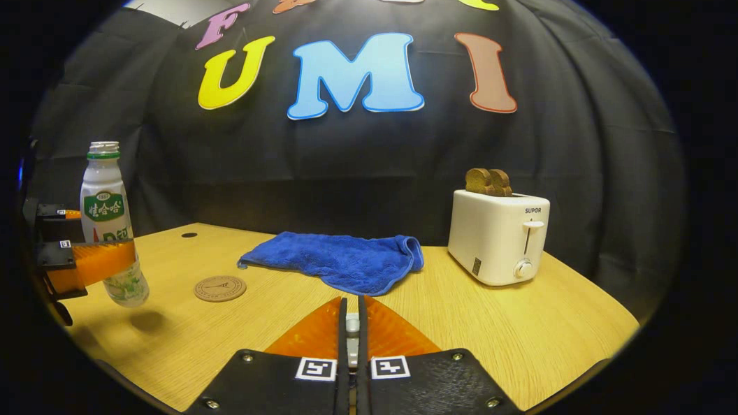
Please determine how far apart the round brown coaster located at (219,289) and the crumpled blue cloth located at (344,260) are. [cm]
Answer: 24.0 cm.
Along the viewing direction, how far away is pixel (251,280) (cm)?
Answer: 33.8 cm.
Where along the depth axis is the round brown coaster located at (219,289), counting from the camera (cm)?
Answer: 28.3 cm.
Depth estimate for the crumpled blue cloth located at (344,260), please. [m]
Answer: 0.417 m.
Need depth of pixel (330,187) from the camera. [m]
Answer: 0.574 m.
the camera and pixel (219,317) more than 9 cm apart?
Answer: Yes.
